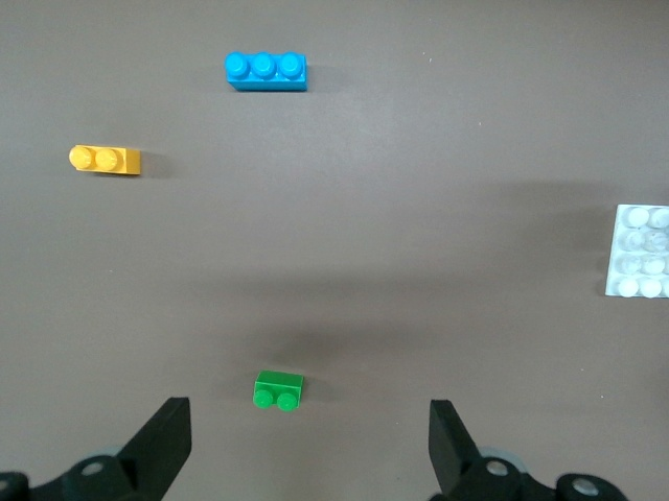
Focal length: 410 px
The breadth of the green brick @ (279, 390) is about 63 mm.
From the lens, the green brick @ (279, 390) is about 538 mm away.
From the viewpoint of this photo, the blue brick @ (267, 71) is 467 mm away.
